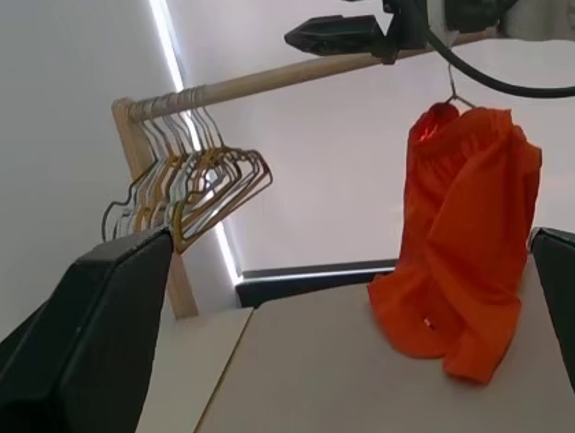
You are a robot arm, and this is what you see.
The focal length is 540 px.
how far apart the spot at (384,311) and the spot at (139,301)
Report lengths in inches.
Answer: approx. 23.8 inches
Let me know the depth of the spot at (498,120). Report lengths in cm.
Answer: approx. 62.7 centimetres
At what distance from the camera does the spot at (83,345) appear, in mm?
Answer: approx. 66 millimetres
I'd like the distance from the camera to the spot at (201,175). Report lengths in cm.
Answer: approx. 82.5 centimetres
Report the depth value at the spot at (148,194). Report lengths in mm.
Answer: approx. 792 millimetres
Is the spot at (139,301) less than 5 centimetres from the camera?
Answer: no
